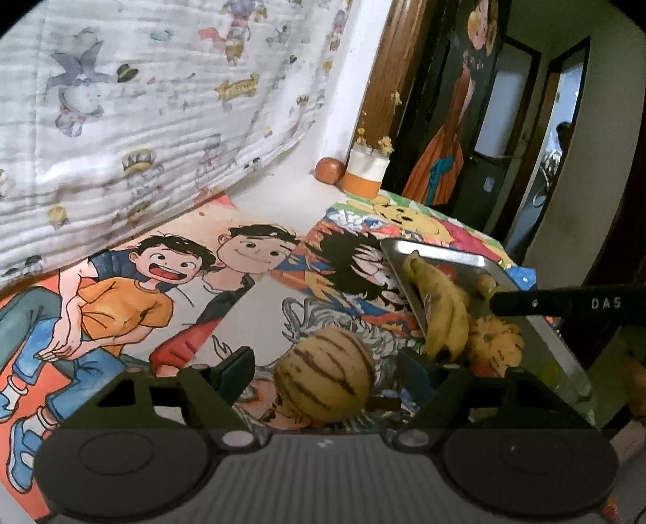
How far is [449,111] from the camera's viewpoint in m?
0.92

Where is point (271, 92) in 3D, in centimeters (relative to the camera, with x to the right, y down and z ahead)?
(-7.5, -25.9, 34.9)

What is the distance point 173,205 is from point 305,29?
33.1 cm

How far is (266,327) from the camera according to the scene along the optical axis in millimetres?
201

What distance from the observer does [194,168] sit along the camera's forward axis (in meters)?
0.26

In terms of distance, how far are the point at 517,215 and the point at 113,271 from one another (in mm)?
2589

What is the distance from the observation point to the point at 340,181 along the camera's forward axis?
2.140ft

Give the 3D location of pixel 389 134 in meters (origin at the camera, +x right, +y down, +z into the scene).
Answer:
(0.148, -0.341, 0.630)

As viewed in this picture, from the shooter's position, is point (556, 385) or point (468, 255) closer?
point (556, 385)

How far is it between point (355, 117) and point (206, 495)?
72.1 cm

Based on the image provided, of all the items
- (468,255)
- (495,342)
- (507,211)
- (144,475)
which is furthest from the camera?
(507,211)

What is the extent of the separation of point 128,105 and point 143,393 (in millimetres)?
198

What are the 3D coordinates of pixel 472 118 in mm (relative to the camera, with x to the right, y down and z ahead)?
(687, -756, 1130)

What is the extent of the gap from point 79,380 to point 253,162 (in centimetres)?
33.5

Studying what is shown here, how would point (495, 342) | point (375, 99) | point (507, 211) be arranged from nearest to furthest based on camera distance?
point (495, 342), point (375, 99), point (507, 211)

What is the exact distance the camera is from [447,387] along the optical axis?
82mm

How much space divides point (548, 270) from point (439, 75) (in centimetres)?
107.0

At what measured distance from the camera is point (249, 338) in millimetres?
187

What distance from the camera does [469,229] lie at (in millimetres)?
640

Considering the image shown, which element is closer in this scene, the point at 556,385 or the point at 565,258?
the point at 556,385

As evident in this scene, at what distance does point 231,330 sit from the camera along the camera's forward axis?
0.19 m

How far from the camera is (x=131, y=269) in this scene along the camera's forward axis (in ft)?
0.69
